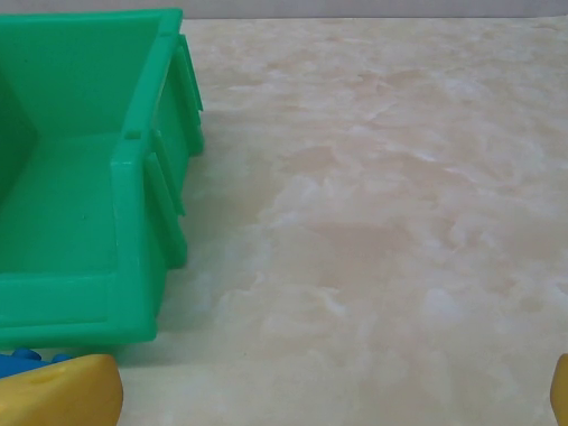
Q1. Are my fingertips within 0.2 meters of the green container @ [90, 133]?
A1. No.

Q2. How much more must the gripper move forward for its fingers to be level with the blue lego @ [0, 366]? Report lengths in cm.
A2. That'd be 4.4 centimeters.

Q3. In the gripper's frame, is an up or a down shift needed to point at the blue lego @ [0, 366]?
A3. The gripper should go down.

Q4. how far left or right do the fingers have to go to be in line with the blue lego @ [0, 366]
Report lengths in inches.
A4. Looks like 4.5 inches to the left.

